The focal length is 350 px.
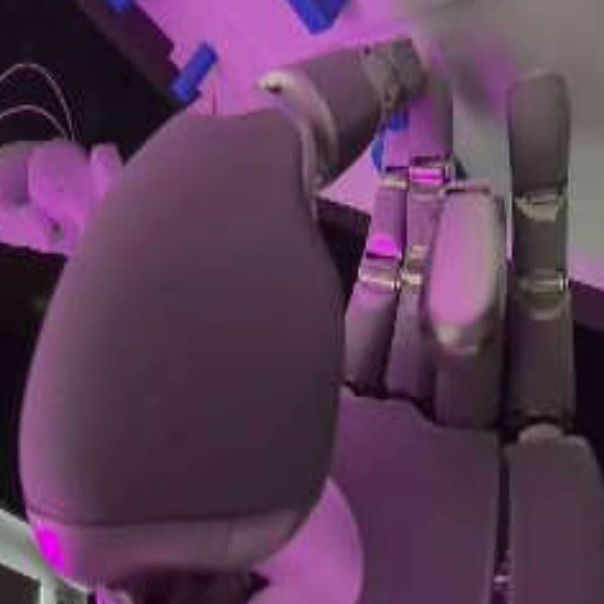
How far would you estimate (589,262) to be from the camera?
14.7 cm

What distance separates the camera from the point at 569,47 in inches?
2.77

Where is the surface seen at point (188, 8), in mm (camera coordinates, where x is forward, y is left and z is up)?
(210, 90, 172)

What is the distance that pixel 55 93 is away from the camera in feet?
1.680

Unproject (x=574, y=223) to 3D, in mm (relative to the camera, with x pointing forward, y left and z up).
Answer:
(134, -132, 23)

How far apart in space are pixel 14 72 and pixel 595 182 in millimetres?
792

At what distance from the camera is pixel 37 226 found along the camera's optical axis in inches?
13.23

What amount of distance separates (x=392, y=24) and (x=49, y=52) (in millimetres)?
683

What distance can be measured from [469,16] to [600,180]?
0.250ft

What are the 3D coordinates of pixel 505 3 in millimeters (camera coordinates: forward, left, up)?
(74, -62, 68)

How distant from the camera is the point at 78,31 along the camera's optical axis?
481mm

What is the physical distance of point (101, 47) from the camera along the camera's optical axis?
0.523 meters

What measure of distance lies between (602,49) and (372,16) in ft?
0.270

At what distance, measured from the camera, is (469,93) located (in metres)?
0.115

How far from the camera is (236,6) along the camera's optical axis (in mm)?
168

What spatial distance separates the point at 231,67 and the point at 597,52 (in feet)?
0.827

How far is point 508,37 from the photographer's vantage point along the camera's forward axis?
8.3 cm

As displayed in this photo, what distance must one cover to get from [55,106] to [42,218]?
0.339 metres
